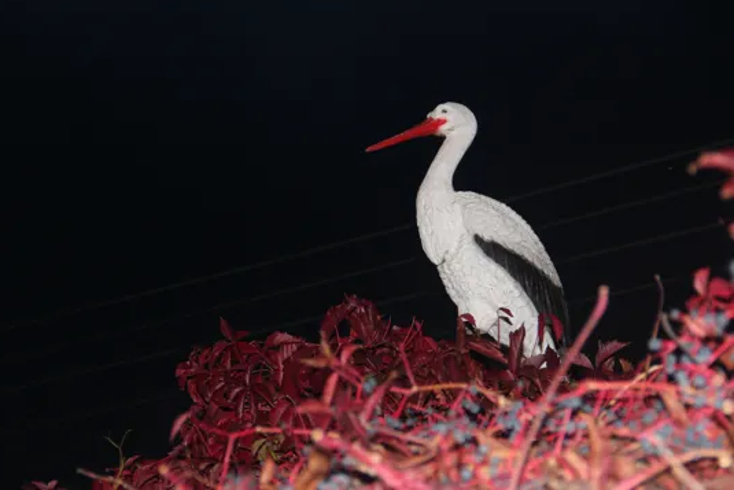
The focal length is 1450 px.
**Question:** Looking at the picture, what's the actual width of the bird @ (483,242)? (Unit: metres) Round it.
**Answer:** 0.3 m

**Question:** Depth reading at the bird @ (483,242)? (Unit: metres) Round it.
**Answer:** 4.3 m

